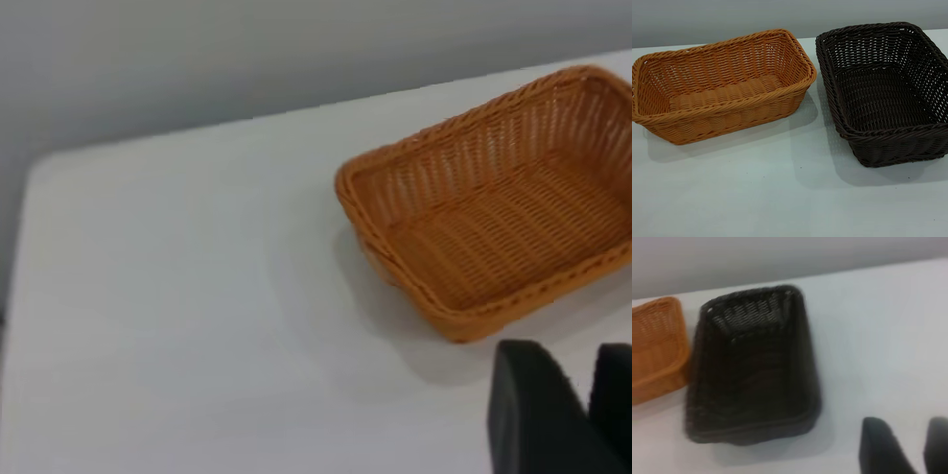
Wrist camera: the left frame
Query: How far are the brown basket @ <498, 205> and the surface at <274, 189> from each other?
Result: approx. 22.4 centimeters
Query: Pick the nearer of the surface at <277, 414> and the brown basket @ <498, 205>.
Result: the surface at <277, 414>
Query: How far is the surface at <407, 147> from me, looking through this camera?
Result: approx. 56.4 centimeters
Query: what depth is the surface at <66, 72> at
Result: approx. 68.1 centimeters
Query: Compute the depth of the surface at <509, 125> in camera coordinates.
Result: approx. 60.1 centimeters
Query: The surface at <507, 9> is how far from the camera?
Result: approx. 78.3 centimeters
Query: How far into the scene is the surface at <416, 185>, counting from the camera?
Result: approx. 58.9 centimeters
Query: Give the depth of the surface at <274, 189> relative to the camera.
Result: approx. 65.9 centimeters
